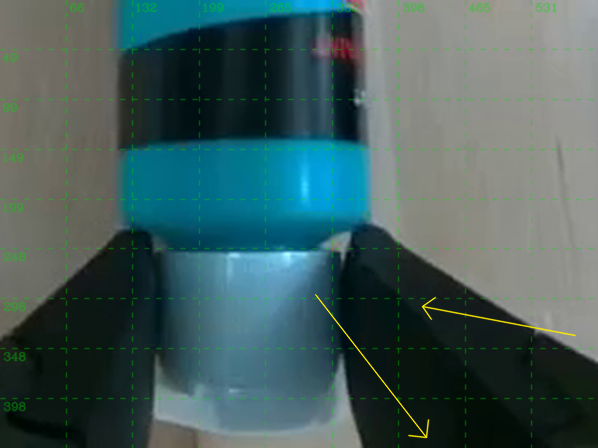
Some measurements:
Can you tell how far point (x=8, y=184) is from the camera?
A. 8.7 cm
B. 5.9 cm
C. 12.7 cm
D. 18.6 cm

C.

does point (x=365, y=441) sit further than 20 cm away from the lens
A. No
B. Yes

A.

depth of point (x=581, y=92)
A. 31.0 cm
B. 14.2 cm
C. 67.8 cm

B.

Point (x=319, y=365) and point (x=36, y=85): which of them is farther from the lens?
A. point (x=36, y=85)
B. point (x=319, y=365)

A.

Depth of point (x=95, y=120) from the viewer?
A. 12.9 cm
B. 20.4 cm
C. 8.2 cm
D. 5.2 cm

A.

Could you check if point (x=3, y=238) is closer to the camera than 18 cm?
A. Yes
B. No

A.

